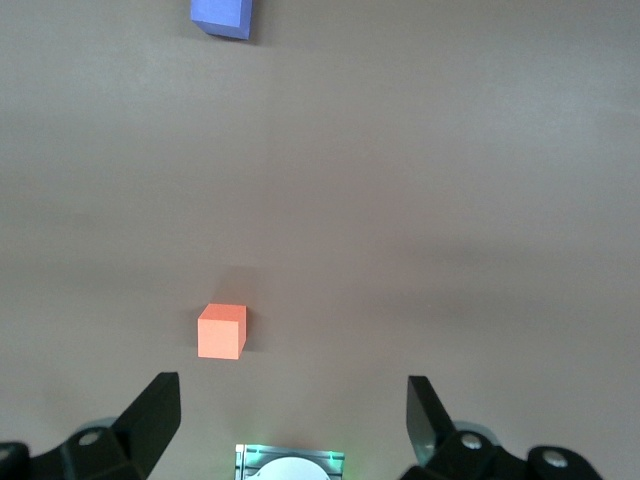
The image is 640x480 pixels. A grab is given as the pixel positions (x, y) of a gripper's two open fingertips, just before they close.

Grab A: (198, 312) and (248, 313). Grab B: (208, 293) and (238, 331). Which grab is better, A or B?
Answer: A

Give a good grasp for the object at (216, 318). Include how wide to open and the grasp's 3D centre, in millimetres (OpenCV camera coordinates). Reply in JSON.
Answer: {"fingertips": [[196, 328], [251, 335]], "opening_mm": 85, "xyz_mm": [-152, 140, 598]}

